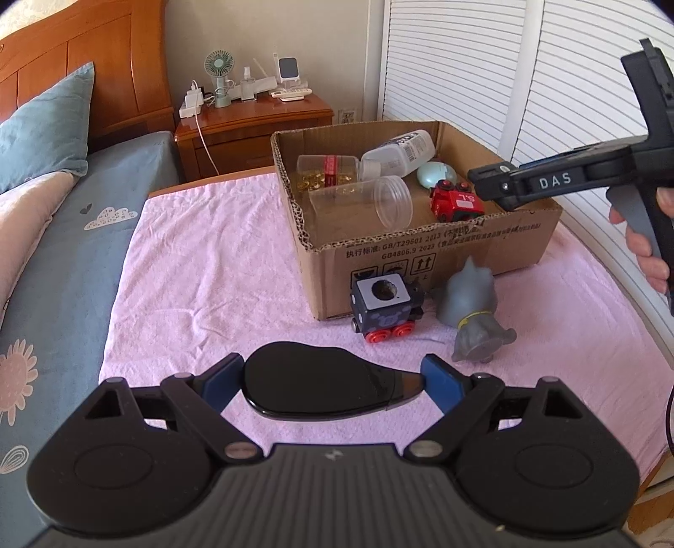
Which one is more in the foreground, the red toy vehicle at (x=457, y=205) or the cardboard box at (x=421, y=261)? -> the cardboard box
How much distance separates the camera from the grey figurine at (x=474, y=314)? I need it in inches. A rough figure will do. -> approximately 8 in
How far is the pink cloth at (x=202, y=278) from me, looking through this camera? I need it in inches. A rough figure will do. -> approximately 11 in
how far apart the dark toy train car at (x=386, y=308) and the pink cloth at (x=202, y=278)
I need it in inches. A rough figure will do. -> approximately 7 in
